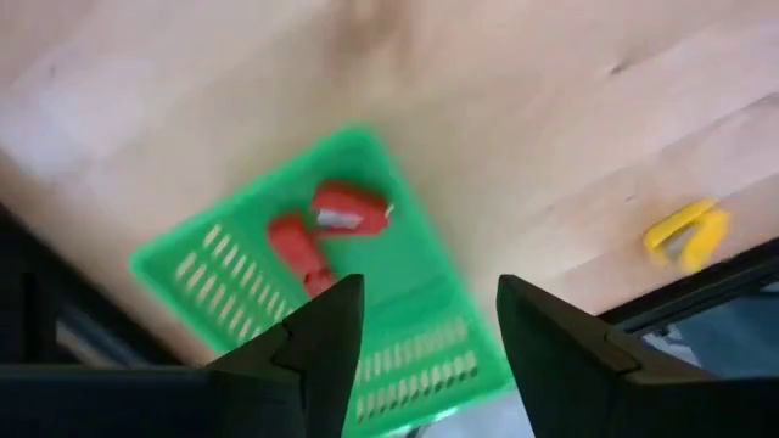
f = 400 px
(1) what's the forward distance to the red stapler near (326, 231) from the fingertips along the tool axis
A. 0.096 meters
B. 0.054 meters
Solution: A
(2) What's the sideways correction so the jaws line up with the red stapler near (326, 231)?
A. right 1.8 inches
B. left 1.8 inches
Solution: B
